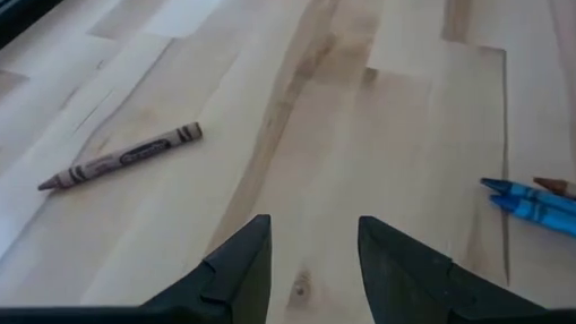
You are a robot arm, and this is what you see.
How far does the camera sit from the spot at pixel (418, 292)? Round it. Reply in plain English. Estimated at 7 cm.
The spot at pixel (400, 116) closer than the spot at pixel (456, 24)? Yes.
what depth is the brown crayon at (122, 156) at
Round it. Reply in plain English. The brown crayon at (122, 156) sits about 20 cm away.
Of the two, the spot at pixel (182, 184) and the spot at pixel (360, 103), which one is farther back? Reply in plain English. I'd go with the spot at pixel (360, 103).
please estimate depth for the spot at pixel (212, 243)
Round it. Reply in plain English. I'd estimate 17 cm.
